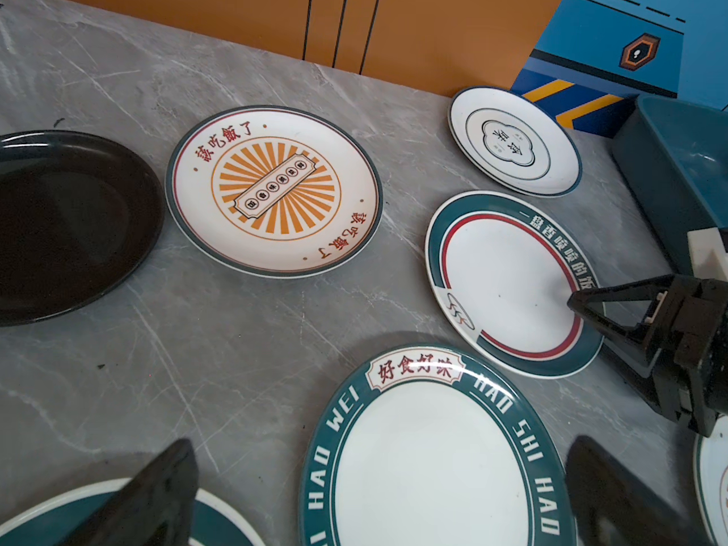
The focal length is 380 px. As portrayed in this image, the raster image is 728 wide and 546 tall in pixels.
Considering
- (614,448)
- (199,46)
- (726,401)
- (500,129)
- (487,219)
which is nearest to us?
(726,401)

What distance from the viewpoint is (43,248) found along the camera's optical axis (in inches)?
10.50

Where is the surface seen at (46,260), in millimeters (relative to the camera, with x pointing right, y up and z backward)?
(-207, 9, -264)

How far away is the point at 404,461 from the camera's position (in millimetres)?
260

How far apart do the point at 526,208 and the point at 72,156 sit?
1.332ft

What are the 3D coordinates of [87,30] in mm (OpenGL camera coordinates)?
(-278, 230, -385)

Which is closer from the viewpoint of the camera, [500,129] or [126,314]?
[126,314]

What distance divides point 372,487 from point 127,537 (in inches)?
7.89

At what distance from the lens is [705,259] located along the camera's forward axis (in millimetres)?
288

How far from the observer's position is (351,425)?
257mm

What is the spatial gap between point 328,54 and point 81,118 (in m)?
0.268

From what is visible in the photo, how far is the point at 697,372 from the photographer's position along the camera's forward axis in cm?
22.5

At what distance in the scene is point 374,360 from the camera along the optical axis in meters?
0.272

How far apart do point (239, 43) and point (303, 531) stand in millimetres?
467

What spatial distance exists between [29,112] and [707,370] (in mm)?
536

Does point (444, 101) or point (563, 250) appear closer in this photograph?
point (563, 250)

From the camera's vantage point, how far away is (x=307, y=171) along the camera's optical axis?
0.357m

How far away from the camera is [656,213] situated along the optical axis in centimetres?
43.4

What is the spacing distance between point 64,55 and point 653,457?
0.619 metres

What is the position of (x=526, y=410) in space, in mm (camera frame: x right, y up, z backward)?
(121, -94, -283)

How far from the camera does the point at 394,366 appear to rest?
0.913 feet

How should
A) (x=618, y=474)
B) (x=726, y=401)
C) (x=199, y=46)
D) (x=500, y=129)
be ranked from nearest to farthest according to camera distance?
(x=618, y=474) < (x=726, y=401) < (x=199, y=46) < (x=500, y=129)

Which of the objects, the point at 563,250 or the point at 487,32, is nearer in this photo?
the point at 563,250
